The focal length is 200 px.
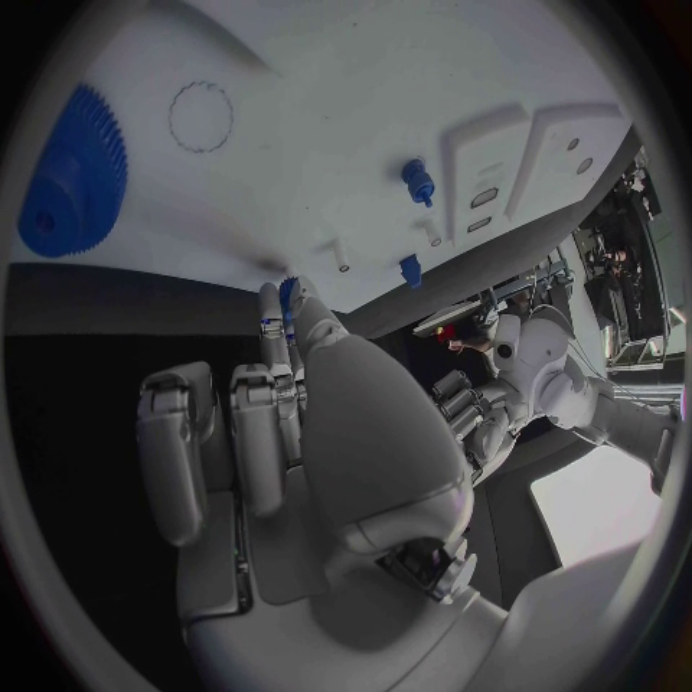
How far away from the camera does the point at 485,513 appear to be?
4.495 feet

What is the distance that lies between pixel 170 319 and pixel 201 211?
0.399 ft

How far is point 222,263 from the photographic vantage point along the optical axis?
107 millimetres

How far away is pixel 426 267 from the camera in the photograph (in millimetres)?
220

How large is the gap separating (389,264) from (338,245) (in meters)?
0.08

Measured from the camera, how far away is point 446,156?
78mm

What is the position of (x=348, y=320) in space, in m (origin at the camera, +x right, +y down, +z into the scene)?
(0.012, -0.038, 0.354)

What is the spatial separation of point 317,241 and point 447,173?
92 mm

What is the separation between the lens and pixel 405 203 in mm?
112

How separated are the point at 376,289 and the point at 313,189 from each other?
165 mm

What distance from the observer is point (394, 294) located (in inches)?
11.95

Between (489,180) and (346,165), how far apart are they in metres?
0.10

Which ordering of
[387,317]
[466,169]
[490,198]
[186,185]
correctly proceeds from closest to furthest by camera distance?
[186,185] → [466,169] → [490,198] → [387,317]

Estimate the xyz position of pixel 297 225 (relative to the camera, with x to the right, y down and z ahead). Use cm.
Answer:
(-2.6, -5.7, 10.4)

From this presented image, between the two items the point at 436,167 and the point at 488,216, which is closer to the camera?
the point at 436,167

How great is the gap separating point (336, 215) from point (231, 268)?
0.08 m

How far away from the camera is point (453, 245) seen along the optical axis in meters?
0.17

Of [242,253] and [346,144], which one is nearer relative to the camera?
[346,144]

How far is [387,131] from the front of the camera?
0.208ft

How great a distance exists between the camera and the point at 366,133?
6.3 cm

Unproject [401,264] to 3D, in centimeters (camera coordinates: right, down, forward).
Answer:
(6.2, -6.7, 18.7)

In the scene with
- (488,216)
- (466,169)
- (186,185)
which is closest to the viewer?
(186,185)

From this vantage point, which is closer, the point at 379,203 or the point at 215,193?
the point at 215,193
